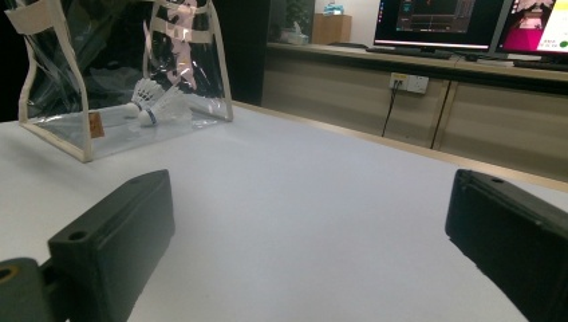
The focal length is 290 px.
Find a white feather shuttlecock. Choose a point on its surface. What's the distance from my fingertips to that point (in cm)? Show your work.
Where the fingertips would meet: at (306, 177), depth ≈ 11.2 cm
White feather shuttlecock: at (149, 90), depth ≈ 41.5 cm
Forward = object depth − fingertip depth = 41.5 − 11.2 = 30.3 cm
Right of the fingertips ≈ -20.0 cm
Down from the fingertips ≈ -10.6 cm
Straight-line distance = √(forward² + right² + down²) = √(30.3² + (-20.0)² + (-10.6)²) = 37.8 cm
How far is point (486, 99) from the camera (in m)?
1.043
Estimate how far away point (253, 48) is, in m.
1.210
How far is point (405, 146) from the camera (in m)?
0.486
